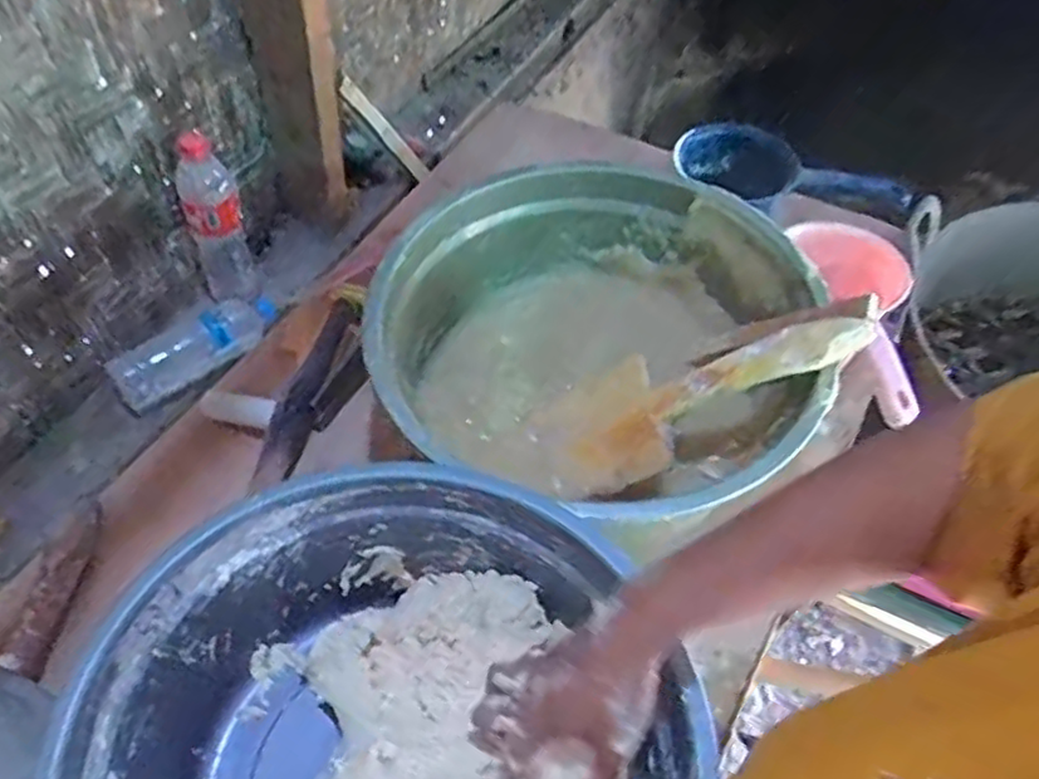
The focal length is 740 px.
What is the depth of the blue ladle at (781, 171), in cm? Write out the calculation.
Opposite edges: (679, 136), (902, 222)
Actual size ≈ 28.0 cm
Size in pixels = √((902 − 679)² + (222 − 136)²) = 239 px
Depth = focal length × actual size / size in pixels = 740 × 28.0 / 239 = 86.7 cm
